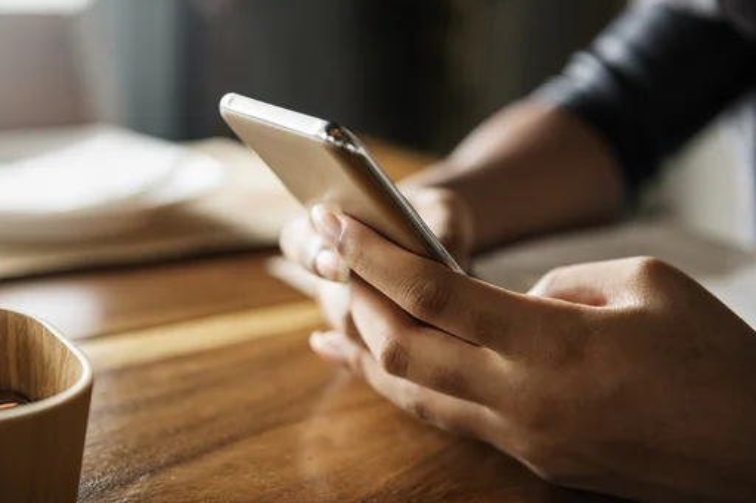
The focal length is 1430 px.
Calculate the distance from the white smartphone at column 330, row 170 to the surface at column 42, row 484.
a: 267 millimetres b: 171 millimetres
b
Check whether the white smartphone at column 330, row 170 lies at a greater depth than the white plate at column 74, row 185.
a: No b: Yes
a
the depth at the surface at column 194, row 366?
a: 1029 millimetres b: 1451 millimetres c: 2047 millimetres d: 729 millimetres
d
Where along the depth axis is the surface at column 288, row 462, counting from the camera?
a: 996 millimetres b: 639 millimetres c: 410 millimetres d: 263 millimetres
b
Less than 2000 millimetres from the camera: is that where the surface at column 659, row 134 is?
a: No b: Yes
b
What's the depth to the surface at column 42, row 484?
a: 1068 millimetres b: 548 millimetres
b
